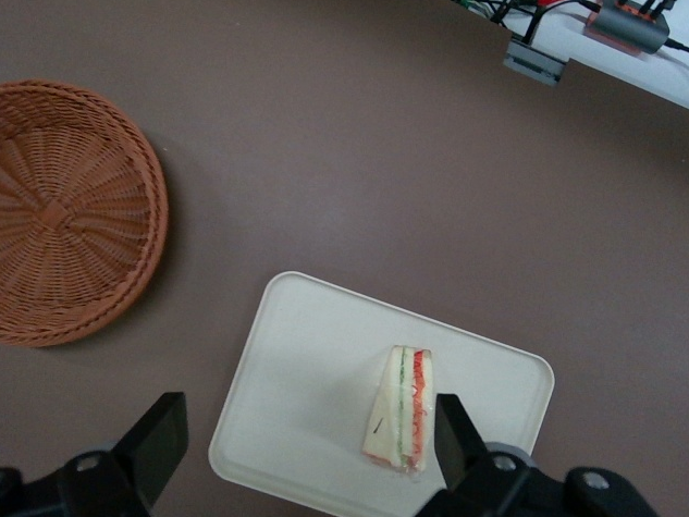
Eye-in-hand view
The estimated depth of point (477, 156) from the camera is 538 millimetres.
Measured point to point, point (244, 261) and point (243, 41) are 277 millimetres apart.
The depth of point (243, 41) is 532 millimetres.
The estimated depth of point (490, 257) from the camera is 532 millimetres.
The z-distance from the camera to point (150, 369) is 511 millimetres.
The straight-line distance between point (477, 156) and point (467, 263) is 138 millimetres.
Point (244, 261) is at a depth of 521 millimetres.
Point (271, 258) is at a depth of 522 millimetres.
